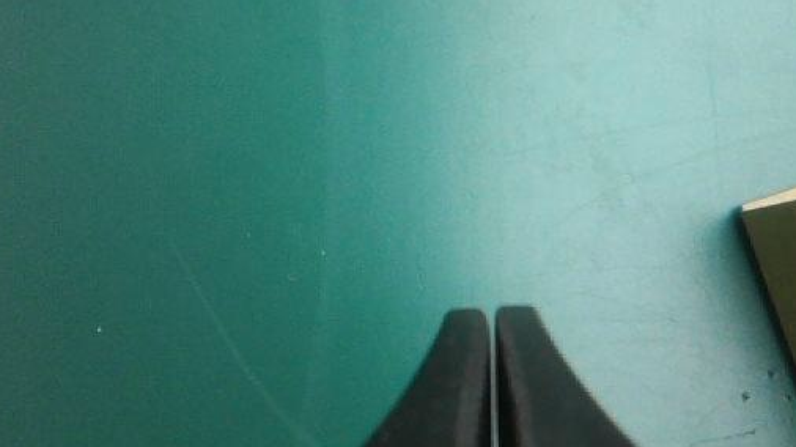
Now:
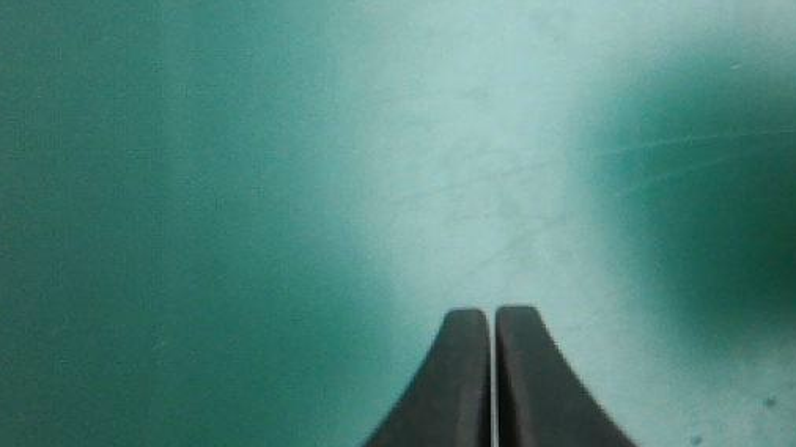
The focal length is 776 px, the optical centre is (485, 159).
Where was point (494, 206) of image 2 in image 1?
[586, 163]
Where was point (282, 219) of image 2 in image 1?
[410, 166]
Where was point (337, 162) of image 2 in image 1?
[455, 122]
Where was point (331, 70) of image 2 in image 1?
[451, 47]
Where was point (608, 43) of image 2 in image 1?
[686, 27]
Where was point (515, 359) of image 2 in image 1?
on the gripper
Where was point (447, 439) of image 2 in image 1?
on the gripper
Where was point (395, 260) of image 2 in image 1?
[501, 203]
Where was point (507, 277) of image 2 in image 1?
[596, 223]
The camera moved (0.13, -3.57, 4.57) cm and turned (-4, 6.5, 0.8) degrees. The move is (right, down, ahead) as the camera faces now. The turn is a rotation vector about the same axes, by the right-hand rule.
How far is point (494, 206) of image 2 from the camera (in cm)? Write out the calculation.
Same point in image 1: (586, 163)
Lens distortion: small
Corrected for the turn = (586, 163) rotated by (4, -6.5, -0.8) degrees = (497, 108)
Disparity in y = 108 - 206 = -98 px
Pixels from centre = 108 - 159 = -51 px
Depth = (focal length × move down - pixels from centre × move ahead) / disparity = (776 × (-3.57) - (-51) × 4.57) / (-98) = (-2770.32 - (-233.07)) / (-98) = -2537.25 / (-98) = 25.9 cm
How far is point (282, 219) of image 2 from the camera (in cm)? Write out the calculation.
Same point in image 1: (410, 166)
Lens distortion: small
Corrected for the turn = (410, 166) rotated by (4, -6.5, -0.8) degrees = (319, 113)
Disparity in y = 113 - 219 = -106 px
Pixels from centre = 113 - 159 = -46 px
Depth = (focal length × move down - pixels from centre × move ahead) / disparity = (776 × (-3.57) - (-46) × 4.57) / (-106) = (-2770.32 - (-210.22)) / (-106) = -2560.1 / (-106) = 24.2 cm
